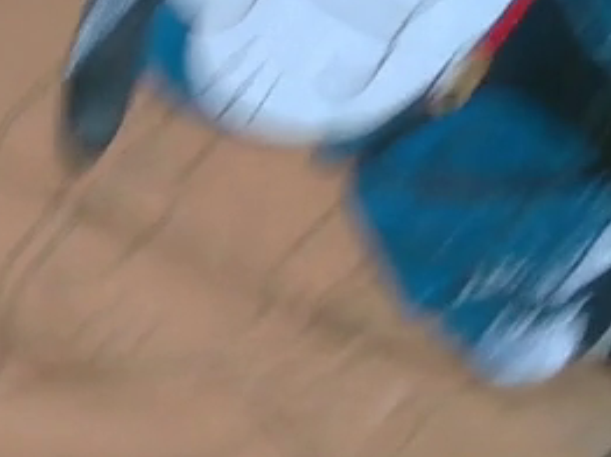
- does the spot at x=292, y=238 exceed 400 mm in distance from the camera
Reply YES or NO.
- NO
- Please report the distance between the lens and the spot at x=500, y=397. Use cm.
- 31.5 cm
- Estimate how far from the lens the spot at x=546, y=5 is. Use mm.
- 253 mm
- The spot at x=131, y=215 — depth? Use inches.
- 9.0 in
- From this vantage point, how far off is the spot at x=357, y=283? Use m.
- 0.269 m
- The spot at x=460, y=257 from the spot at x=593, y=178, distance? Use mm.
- 47 mm
